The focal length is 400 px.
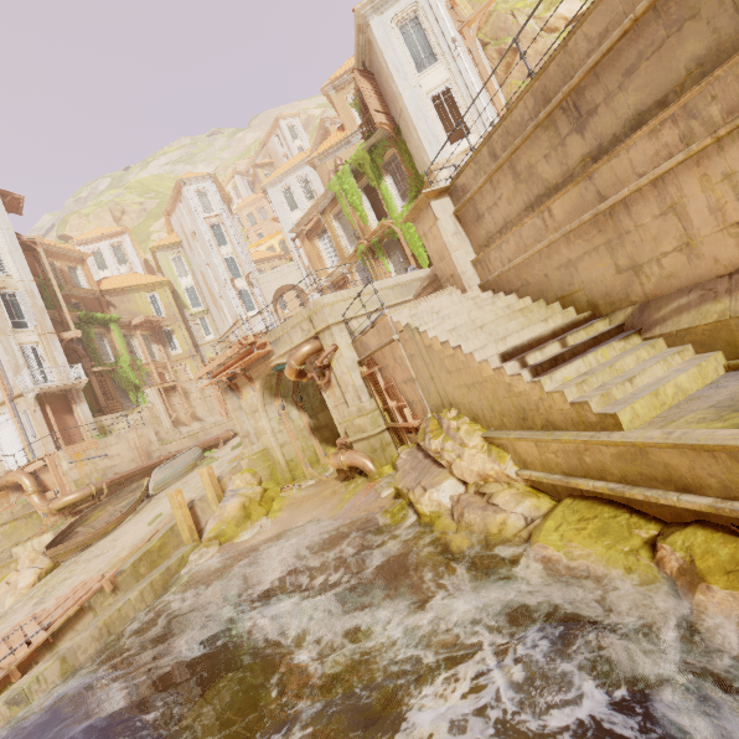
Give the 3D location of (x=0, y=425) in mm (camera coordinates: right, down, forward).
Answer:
(-22306, 3394, 23712)

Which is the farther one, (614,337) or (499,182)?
(499,182)

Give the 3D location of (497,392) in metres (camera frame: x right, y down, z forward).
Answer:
(2.36, 0.42, 7.35)

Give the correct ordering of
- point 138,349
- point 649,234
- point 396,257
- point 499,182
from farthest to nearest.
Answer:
point 138,349 → point 396,257 → point 499,182 → point 649,234

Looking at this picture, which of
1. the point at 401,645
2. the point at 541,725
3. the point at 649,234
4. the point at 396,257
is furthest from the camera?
the point at 396,257

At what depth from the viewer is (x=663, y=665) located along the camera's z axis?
14.4 feet

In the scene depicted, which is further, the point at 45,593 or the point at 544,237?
the point at 45,593

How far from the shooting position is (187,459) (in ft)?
72.4

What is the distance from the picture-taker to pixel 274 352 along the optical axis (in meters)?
15.9

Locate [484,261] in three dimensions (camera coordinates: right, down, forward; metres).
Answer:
(2.96, -2.81, 10.29)

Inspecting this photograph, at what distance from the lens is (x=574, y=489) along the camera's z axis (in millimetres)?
6197

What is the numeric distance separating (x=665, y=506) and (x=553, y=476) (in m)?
1.68

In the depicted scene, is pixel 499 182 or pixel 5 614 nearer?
pixel 499 182

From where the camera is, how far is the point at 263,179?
6535 cm

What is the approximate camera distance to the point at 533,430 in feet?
22.4

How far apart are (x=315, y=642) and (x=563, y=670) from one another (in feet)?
13.6

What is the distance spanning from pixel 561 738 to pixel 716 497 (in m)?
2.86

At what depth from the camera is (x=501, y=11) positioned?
21660 millimetres

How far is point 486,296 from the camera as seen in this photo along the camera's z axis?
10.3 m

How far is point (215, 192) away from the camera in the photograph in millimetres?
42683

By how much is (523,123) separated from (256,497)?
14.7m

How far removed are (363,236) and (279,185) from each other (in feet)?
77.7

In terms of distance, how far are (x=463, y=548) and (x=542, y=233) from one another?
6452 millimetres
